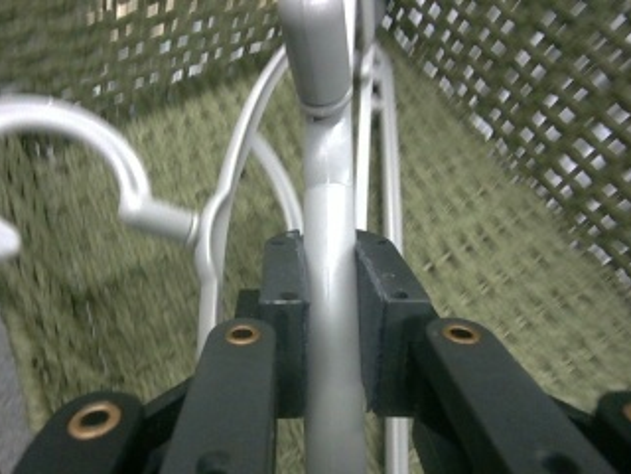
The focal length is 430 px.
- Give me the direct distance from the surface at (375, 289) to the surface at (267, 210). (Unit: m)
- approx. 0.158 m
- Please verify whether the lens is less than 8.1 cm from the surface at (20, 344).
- no
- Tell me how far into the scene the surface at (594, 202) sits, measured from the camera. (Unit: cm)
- approx. 22.2 cm
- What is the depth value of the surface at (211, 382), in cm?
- approx. 6.0 cm
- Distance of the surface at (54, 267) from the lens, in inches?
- approx. 7.6 in
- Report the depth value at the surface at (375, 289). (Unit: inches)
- approx. 3.3 in
